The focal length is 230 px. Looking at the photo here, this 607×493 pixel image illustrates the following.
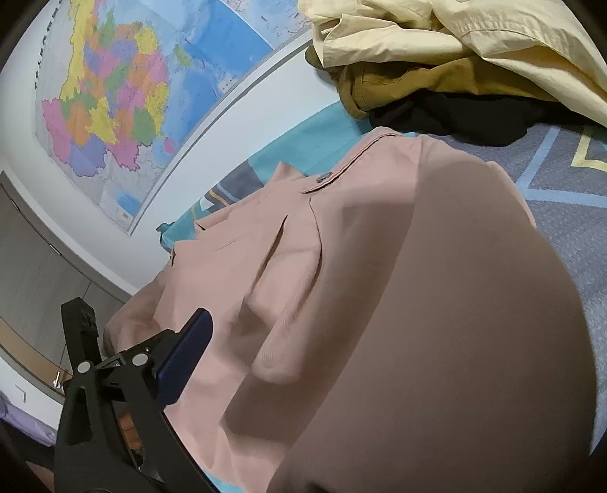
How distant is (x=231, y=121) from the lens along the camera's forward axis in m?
0.32

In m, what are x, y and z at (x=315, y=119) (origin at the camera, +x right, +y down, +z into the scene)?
(0.014, -0.179, 0.281)

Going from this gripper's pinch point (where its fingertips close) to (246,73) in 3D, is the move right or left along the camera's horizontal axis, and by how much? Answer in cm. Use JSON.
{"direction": "left", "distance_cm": 8.2}

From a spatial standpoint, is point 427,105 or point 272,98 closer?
point 427,105

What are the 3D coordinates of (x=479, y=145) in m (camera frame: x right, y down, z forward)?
(0.132, -0.080, 0.127)

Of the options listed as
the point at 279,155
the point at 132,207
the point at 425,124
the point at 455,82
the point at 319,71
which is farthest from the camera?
the point at 132,207

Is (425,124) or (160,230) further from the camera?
(160,230)

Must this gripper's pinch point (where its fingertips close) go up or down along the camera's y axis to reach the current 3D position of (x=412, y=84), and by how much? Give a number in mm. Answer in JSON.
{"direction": "up", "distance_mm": 169}

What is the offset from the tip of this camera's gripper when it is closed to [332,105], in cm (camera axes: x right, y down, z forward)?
(3.5, -22.6, 13.0)

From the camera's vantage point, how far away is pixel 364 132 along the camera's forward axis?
26.2cm

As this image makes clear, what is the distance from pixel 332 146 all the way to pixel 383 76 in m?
0.15

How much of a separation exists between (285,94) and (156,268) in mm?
836

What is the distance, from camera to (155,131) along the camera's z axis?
0.34m

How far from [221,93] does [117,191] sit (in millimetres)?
446

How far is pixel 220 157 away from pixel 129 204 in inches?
15.20

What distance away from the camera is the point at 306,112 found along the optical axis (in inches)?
11.58

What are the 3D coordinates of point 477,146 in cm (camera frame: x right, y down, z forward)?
(13.1, -8.0, 12.8)

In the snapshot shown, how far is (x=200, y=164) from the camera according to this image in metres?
0.38

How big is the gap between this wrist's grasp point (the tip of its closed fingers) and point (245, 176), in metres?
0.31

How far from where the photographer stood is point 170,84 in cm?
25.8

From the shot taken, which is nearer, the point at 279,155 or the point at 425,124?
the point at 425,124

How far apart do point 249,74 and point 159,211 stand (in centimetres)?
42.7

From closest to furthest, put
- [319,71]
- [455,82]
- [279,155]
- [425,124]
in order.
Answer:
[455,82], [425,124], [319,71], [279,155]

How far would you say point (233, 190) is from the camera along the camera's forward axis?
393 mm

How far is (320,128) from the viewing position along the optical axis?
28.6cm

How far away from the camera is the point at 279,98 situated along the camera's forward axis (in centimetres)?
28.3

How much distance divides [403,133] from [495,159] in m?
0.10
